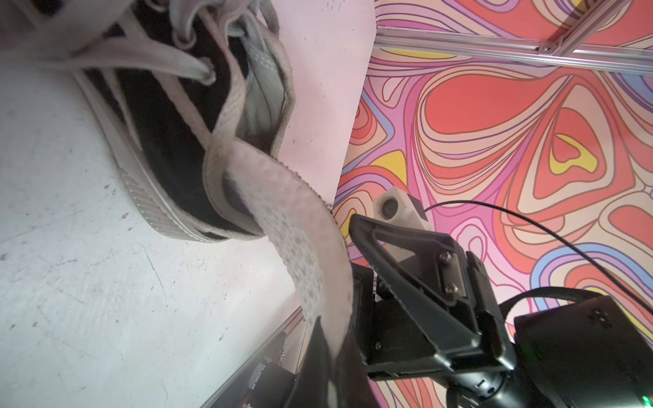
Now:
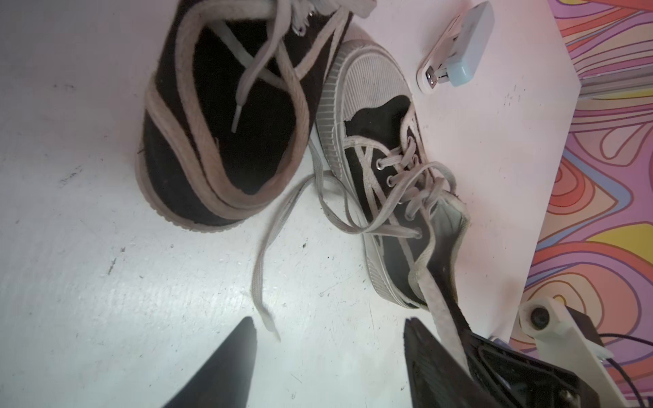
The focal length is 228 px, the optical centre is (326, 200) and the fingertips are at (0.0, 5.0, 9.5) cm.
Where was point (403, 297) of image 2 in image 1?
[199, 225]
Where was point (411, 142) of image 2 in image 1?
out of view
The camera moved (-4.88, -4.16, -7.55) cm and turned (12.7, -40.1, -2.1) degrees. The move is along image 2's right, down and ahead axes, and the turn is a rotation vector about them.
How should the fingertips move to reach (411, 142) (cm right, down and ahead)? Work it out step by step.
Match in image 1: out of view, so can't triangulate
Depth ≈ 20.9 cm
Right of the camera ≈ 7.8 cm
Down from the camera ≈ -5.0 cm
Offset = (right, down, depth) − fingertips = (7.8, -5.0, 20.9) − (0.0, 5.0, 9.5) = (7.8, -10.0, 11.4) cm
Between the fingers? no
